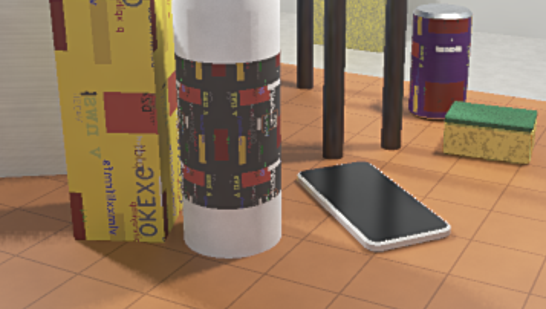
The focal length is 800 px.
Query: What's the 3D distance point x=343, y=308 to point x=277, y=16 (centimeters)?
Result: 20.7cm
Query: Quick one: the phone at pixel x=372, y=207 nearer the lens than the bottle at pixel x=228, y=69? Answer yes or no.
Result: no
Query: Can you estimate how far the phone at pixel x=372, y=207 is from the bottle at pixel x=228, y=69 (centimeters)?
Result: 18.8cm
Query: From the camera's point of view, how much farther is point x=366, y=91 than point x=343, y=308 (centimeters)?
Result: 45.4cm
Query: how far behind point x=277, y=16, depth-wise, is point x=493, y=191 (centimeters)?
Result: 14.1cm
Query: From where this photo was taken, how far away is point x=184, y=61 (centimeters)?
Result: 56.1cm
